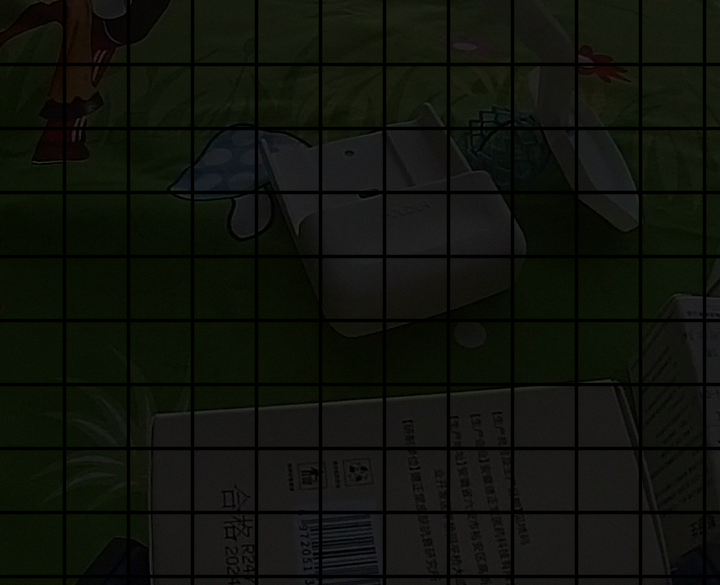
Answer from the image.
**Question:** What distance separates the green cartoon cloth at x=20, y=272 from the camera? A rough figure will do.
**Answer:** Approximately 200 millimeters.

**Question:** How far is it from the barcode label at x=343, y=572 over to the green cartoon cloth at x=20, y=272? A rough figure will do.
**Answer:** Roughly 166 millimeters in a straight line.

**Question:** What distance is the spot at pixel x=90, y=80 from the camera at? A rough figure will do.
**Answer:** I'd say 265 millimeters.

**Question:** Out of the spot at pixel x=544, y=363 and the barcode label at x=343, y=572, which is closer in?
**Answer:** the barcode label at x=343, y=572

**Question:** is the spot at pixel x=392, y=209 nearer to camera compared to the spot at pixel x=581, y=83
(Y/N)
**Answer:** Y

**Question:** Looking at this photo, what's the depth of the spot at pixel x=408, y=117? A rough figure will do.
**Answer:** It's roughly 242 millimeters from the lens.

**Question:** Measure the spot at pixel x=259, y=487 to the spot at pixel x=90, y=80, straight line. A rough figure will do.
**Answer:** Roughly 237 millimeters in a straight line.

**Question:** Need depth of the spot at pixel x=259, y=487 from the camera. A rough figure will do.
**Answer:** Depth: 105 millimeters.

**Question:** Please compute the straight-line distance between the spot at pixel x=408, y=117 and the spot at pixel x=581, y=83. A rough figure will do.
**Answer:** Roughly 90 millimeters in a straight line.

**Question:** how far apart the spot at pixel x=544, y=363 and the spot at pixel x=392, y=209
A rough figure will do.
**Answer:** My estimate is 65 millimeters.

